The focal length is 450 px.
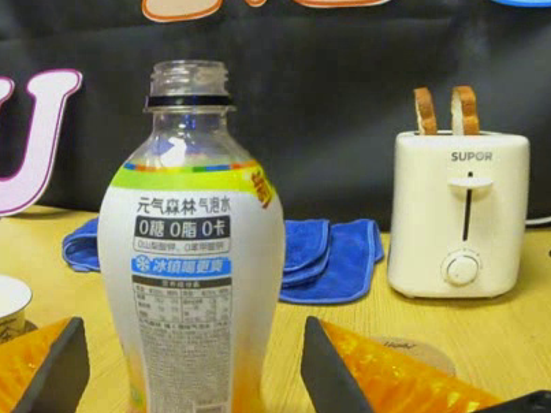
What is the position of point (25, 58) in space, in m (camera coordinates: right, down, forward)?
(-0.462, -0.302, 0.671)

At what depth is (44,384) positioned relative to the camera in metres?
0.10

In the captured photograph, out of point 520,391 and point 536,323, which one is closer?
point 520,391

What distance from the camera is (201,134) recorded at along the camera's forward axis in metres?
0.13

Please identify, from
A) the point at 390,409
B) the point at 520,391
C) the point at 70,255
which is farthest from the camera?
the point at 70,255

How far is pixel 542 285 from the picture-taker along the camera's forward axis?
0.41 metres

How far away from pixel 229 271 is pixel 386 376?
58mm

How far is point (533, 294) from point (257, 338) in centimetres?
37.7

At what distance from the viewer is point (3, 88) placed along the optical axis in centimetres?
70.3

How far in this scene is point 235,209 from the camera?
0.404 feet

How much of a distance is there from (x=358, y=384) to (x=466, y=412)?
0.03 metres

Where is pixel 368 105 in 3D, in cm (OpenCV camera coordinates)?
(13.8, -15.9, 60.8)

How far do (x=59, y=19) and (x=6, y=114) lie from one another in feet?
0.80

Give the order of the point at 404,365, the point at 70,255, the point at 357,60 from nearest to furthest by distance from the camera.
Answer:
the point at 404,365 → the point at 70,255 → the point at 357,60

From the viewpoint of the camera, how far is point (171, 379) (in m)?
0.14

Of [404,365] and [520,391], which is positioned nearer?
[404,365]

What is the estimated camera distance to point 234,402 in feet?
0.50

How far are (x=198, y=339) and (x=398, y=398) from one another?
6.3 centimetres

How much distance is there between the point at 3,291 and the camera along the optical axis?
0.26 m

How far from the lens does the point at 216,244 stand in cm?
12.1

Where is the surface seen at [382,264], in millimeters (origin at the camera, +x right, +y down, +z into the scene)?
(132, 84, 528)

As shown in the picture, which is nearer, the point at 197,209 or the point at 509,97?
the point at 197,209

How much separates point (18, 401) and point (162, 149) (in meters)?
0.09
